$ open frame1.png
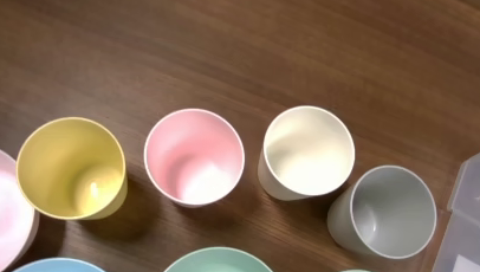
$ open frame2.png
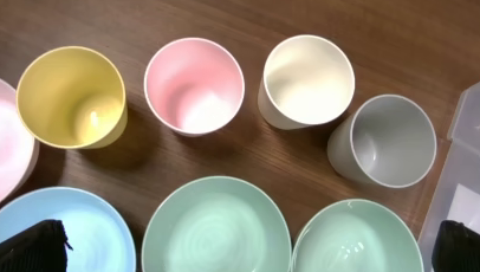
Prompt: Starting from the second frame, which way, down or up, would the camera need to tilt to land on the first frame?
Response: Up

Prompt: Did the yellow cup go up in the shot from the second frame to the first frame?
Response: No

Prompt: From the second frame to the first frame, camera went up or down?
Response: Up

